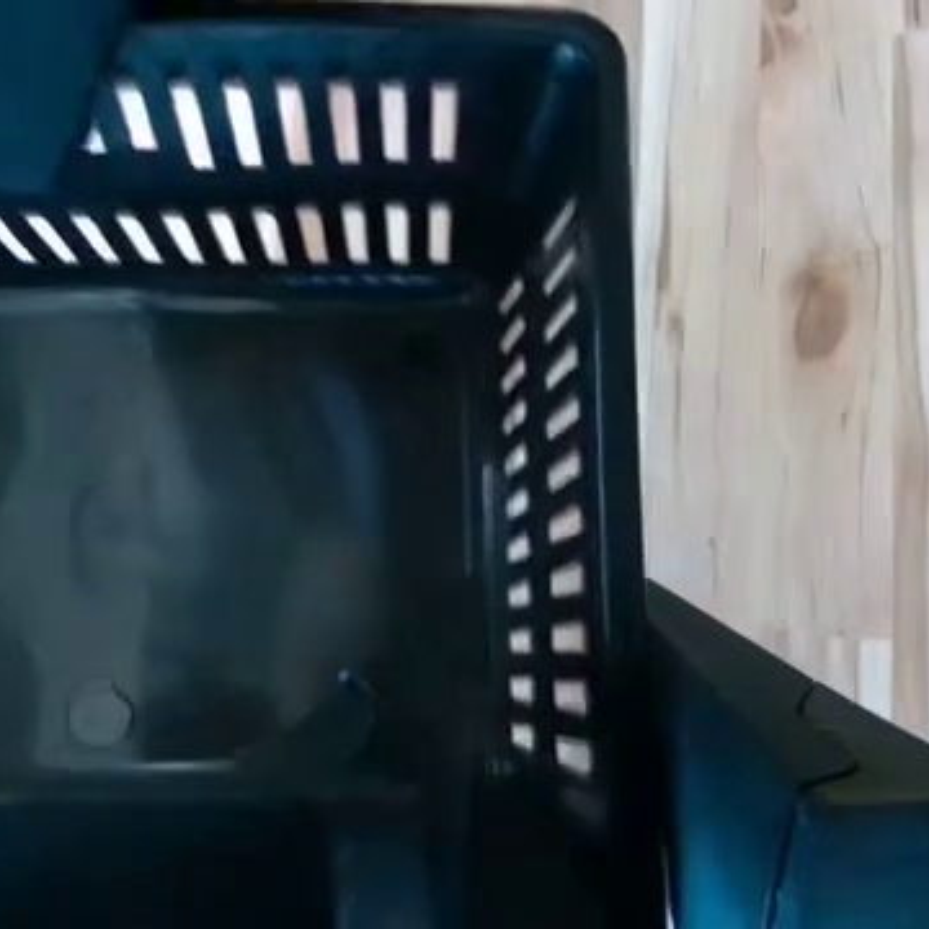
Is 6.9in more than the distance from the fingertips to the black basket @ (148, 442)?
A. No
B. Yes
B
